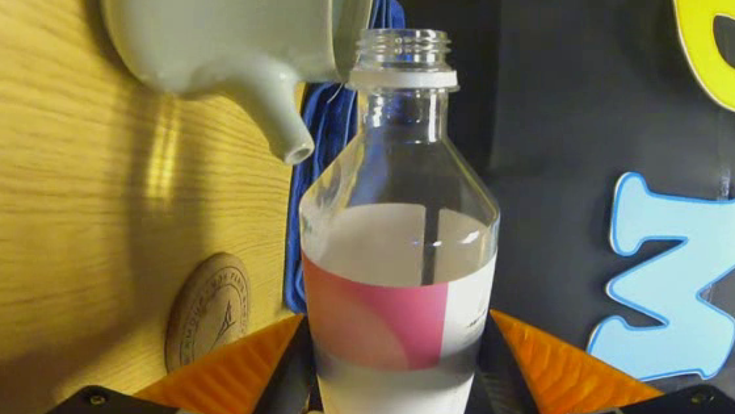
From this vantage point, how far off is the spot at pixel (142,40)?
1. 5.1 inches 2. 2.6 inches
2. 2.6 inches
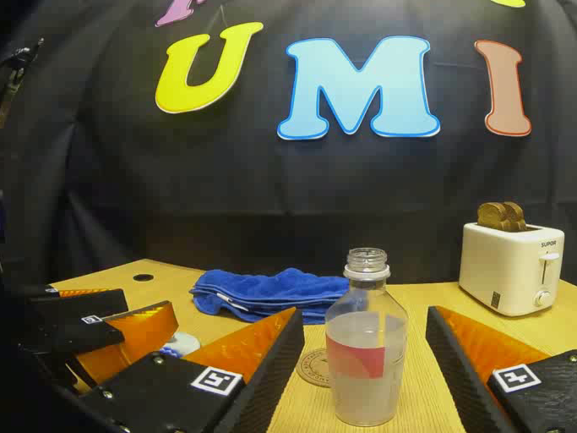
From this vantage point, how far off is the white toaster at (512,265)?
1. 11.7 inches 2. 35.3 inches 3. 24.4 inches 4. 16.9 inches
1. 11.7 inches
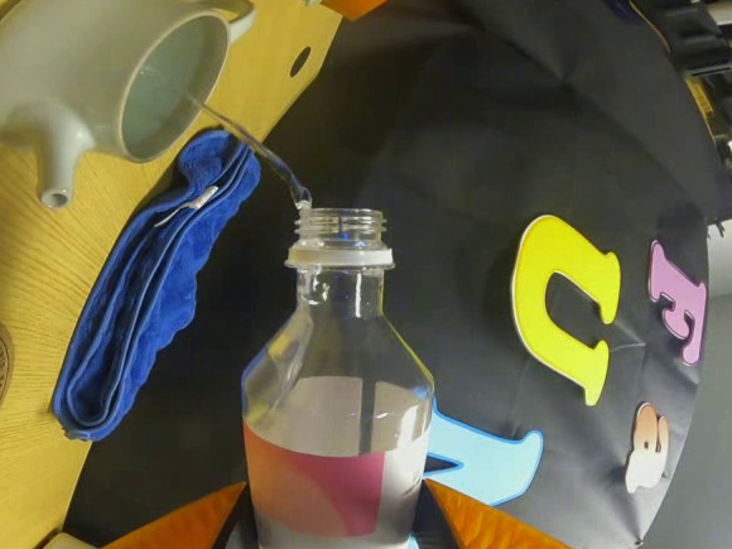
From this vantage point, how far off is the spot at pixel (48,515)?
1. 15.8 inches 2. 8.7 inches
2. 8.7 inches
